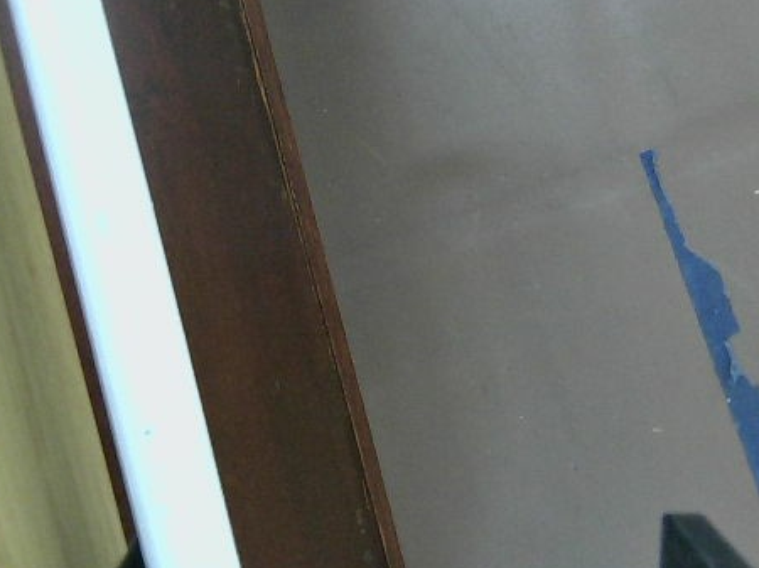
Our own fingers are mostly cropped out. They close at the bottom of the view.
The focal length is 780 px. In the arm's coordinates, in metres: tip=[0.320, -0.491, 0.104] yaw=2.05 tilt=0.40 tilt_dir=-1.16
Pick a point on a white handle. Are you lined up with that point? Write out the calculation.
White handle: pixel (83, 120)
Spot straight below the gripper: (522, 410)
Gap right in the picture ≈ -0.025 m
Gap up in the picture ≈ 0.082 m
Picture right, in the arm's axes = (cos(yaw), sin(yaw)) = (cos(2.05), sin(2.05)) = (-0.461, 0.887)
Picture up, in the arm's axes = (-sin(yaw), cos(yaw)) = (-0.887, -0.461)
Move = gap right · picture right + gap up · picture up = -0.025 · (-0.461, 0.887) + 0.082 · (-0.887, -0.461) = (-0.061, -0.060) m
Target = tip + move = (0.320, -0.491) + (-0.061, -0.060) = (0.259, -0.551) m
Distance to move = √((-0.061)² + (-0.060)²) = 0.086 m
Lined up (within 0.02 m)? 0.086 ≥ 0.02, so no
